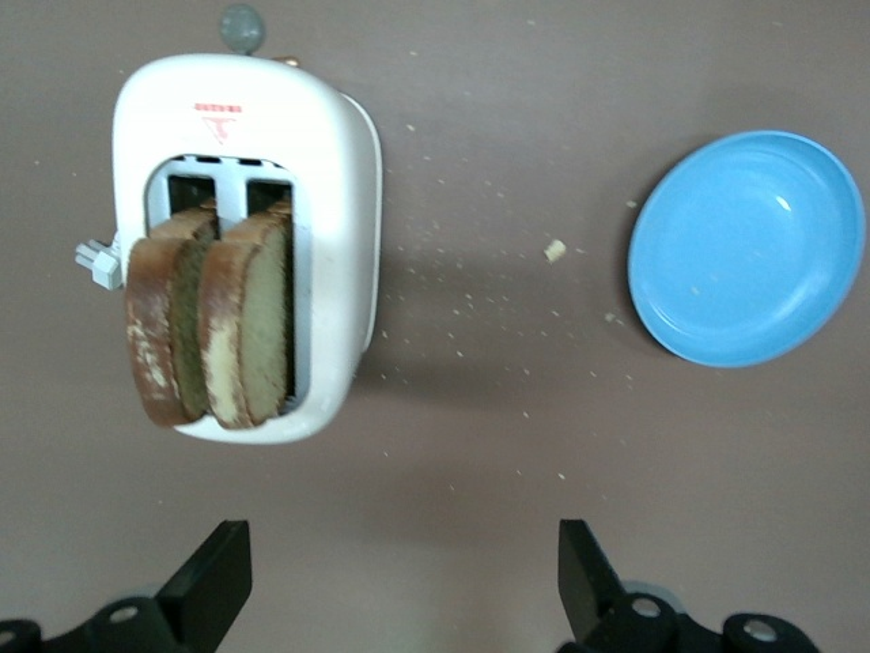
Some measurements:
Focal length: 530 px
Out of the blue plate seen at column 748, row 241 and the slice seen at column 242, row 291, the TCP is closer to the slice.
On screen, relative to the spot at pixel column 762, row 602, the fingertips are higher.
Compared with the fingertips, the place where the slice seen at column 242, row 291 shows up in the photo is higher.
